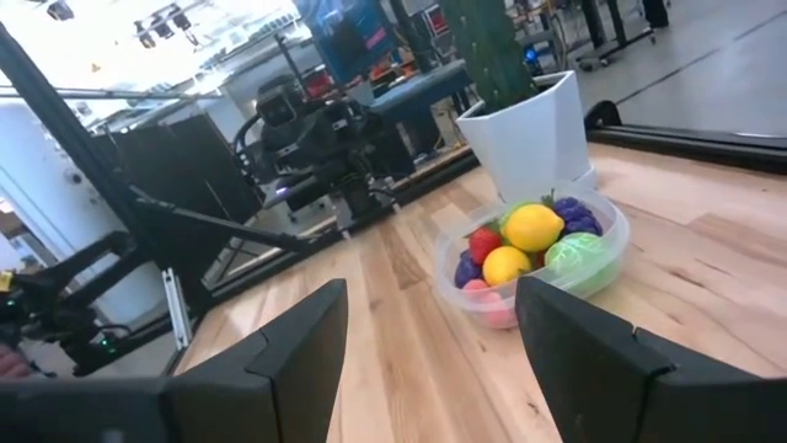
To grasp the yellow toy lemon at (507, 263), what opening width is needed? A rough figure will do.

Edge to edge, the yellow toy lemon at (507, 263) spans 40 mm.

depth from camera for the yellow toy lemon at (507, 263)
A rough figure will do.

Along the camera's viewing axis, the yellow toy lemon at (507, 263) is 354 mm out.

